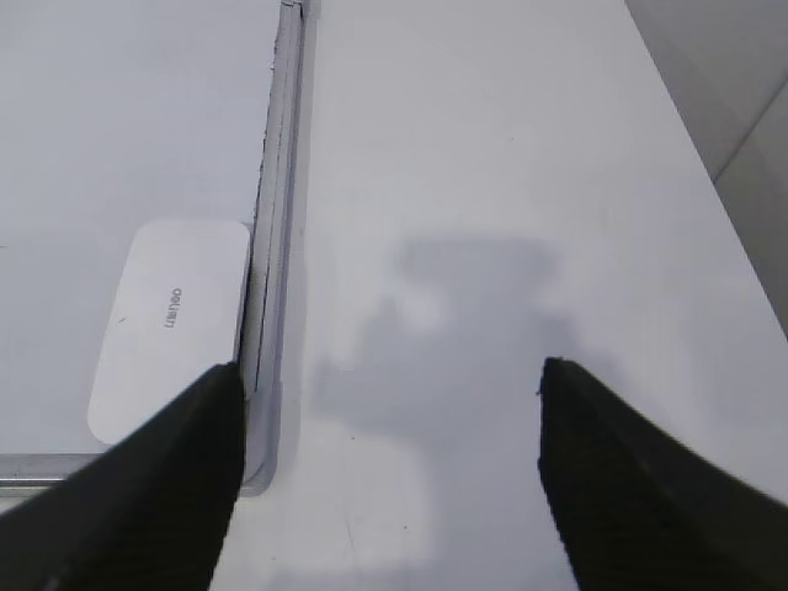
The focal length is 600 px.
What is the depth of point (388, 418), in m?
0.32
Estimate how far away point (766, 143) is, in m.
0.65
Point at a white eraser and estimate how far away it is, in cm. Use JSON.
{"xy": [176, 314], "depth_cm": 29.8}
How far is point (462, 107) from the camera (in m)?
0.47
